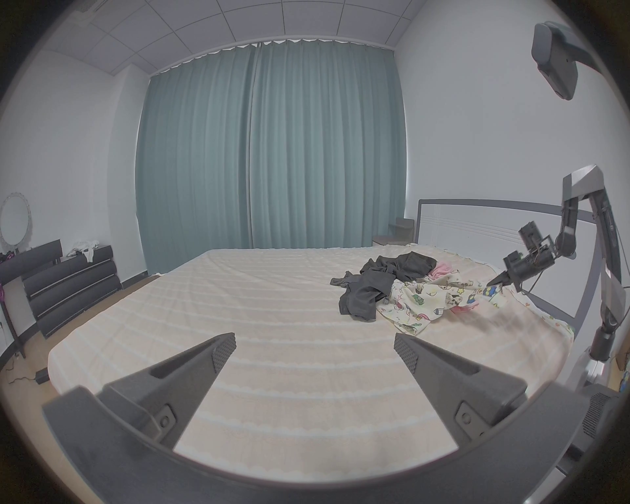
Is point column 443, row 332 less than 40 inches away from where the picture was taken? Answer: Yes.
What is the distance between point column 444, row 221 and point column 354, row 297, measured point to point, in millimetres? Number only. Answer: 1138
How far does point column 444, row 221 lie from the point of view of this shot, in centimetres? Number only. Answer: 111.9
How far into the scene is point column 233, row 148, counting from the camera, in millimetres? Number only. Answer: 1474
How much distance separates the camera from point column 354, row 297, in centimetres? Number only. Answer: 52.1
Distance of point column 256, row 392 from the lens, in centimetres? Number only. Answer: 27.0
